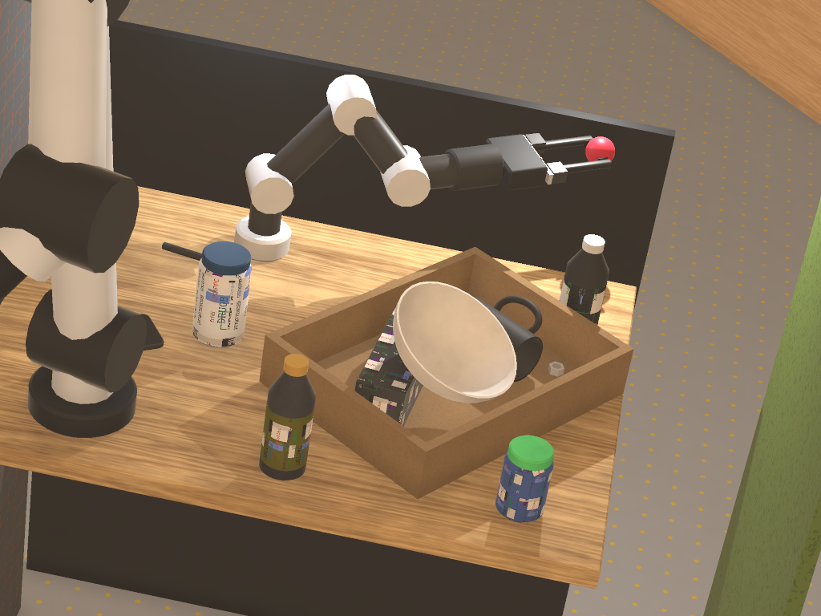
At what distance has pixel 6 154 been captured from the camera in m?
3.080

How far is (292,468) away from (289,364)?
5.73 inches

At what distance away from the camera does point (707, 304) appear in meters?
4.937

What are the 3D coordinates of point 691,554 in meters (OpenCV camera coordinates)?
(0.529, 0.464, 4.189)

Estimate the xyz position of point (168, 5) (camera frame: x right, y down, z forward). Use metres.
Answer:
(-0.629, -0.787, 5.789)

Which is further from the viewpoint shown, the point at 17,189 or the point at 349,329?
the point at 349,329

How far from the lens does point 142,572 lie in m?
3.857

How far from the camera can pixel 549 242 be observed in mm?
3384

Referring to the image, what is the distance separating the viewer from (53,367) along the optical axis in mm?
2772

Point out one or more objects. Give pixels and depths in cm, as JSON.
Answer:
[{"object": "bowl", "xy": [453, 343], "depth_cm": 295.1}, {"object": "bottle", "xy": [586, 279], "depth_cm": 306.9}]

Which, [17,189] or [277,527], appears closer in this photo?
[17,189]

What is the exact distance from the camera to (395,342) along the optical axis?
2.846 m

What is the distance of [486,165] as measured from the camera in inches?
123.03

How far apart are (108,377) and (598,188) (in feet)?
2.991

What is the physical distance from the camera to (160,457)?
2779 mm

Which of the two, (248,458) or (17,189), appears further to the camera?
(248,458)

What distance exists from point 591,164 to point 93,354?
84.1 cm

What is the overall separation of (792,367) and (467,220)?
0.576 metres
